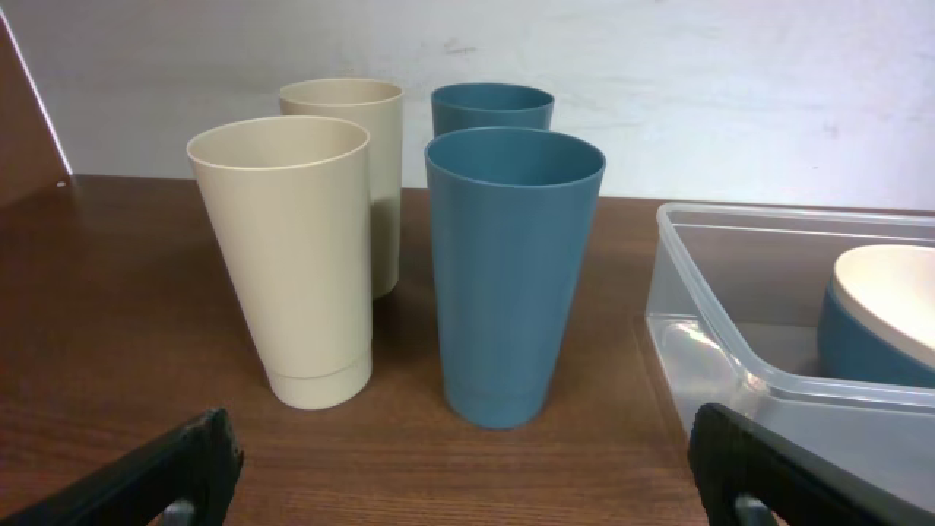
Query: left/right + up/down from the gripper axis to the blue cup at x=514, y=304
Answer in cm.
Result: 2.3 right, 5.0 down
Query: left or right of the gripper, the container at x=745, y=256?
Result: right
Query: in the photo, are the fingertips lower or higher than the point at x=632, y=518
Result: higher
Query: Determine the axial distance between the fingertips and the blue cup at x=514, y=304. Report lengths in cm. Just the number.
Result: 13.4
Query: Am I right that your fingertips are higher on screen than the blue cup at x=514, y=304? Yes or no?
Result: no
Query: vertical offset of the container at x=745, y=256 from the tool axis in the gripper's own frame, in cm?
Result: 8.3 down
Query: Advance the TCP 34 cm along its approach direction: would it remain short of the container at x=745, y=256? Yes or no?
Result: no
